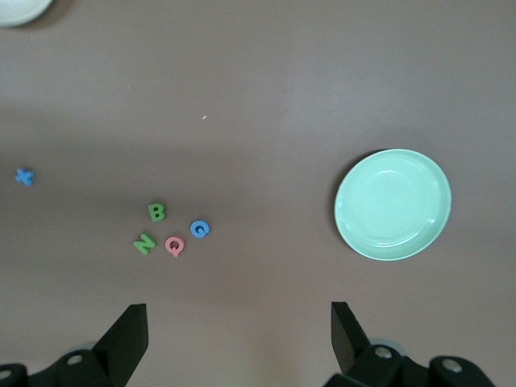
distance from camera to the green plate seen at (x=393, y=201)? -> Approximately 55.0 cm.
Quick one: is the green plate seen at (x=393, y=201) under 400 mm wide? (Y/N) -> Y
